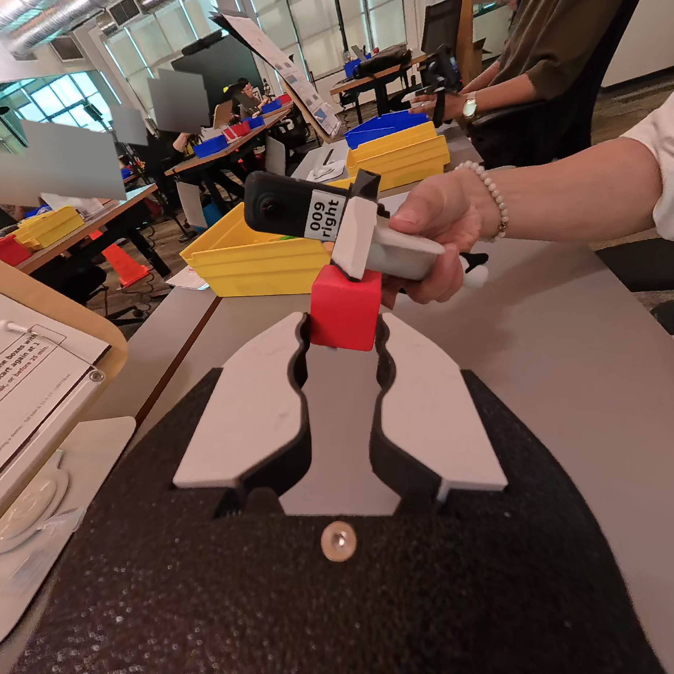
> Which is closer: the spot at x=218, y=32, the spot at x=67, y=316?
It's the spot at x=67, y=316.
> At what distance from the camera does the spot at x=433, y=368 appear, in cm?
About 9.2cm from the camera.
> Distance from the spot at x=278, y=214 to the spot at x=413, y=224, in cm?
My estimate is 11.8cm.
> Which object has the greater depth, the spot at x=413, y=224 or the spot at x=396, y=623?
Probably the spot at x=413, y=224.
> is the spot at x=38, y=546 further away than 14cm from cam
yep
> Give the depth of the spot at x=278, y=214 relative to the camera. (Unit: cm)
It's roughly 24.3cm from the lens.
